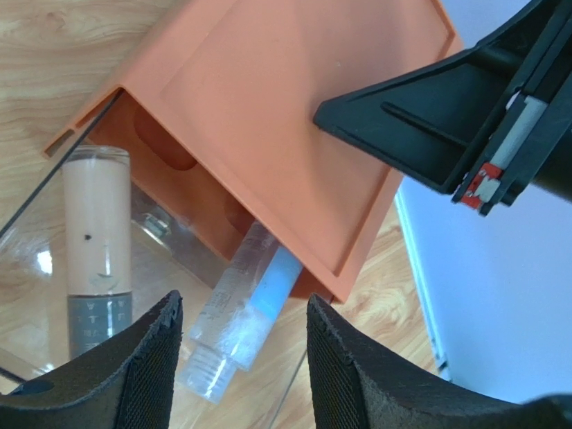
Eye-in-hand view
Is the beige tube in the direction the gripper goes when it moves right in the camera image?
(1) no
(2) yes
-> 1
If this picture were projected onto a screen, which side would the beige tube be on for the audience in front: right or left?
(1) right
(2) left
-> 2
